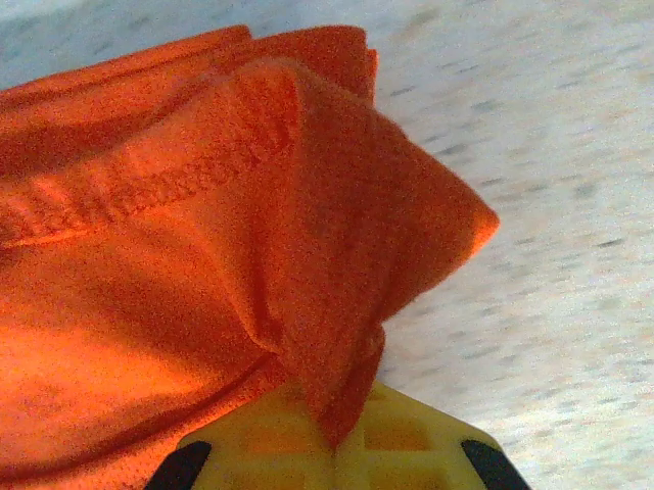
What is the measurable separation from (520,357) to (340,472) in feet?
0.253

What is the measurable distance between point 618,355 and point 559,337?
0.064 ft

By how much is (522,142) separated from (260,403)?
89 mm

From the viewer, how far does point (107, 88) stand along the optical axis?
94mm

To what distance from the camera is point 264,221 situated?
97 mm

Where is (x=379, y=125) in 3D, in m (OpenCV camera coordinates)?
(0.011, -0.027, 0.086)

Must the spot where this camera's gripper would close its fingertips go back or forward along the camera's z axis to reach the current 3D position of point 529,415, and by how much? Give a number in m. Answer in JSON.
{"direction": "forward", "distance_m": 0.024}

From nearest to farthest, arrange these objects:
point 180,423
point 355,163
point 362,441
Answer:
1. point 362,441
2. point 355,163
3. point 180,423

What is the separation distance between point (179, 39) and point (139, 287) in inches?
2.42

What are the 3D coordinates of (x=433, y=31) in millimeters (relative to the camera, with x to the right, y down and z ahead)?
(26, -53, 97)

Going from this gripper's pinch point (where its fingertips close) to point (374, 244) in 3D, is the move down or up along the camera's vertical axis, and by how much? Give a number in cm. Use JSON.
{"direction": "up", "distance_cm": 3.6}

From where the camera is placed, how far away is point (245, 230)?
0.098m

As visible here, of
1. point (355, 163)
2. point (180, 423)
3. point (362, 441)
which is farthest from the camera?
point (180, 423)

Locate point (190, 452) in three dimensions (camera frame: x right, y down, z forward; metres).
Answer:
(-0.021, 0.031, 0.060)

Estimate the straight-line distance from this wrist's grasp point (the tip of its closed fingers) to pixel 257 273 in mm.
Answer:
35

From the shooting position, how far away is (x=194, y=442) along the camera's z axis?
2.49 inches

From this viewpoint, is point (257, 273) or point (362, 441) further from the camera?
point (257, 273)

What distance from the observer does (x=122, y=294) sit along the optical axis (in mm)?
102

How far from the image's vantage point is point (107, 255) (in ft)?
0.330

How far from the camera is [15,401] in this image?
107 millimetres

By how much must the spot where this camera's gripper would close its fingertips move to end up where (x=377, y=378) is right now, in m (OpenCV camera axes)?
(0.012, 0.002, 0.020)

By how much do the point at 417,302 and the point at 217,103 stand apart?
7.2 centimetres

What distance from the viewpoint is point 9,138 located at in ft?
0.315

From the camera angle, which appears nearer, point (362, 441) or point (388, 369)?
point (362, 441)

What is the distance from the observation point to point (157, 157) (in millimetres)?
95

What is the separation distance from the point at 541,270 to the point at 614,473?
0.072 metres
